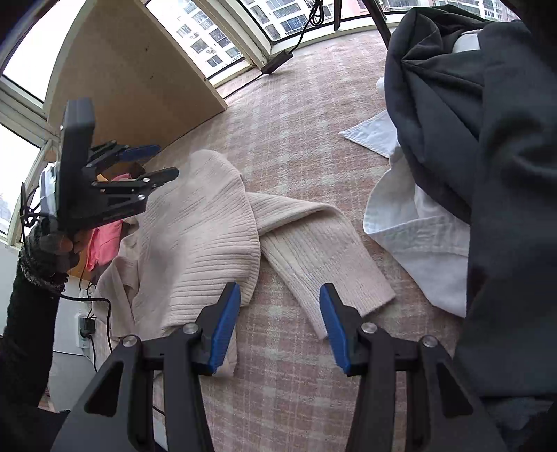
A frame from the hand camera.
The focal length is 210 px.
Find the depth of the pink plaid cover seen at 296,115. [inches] 9.4 inches
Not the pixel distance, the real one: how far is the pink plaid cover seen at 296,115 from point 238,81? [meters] 0.243 meters
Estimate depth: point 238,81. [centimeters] 36.8 centimeters
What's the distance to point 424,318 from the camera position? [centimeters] 11.2 centimeters
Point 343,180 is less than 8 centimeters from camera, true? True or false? False
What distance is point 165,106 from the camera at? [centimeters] 33.3 centimeters
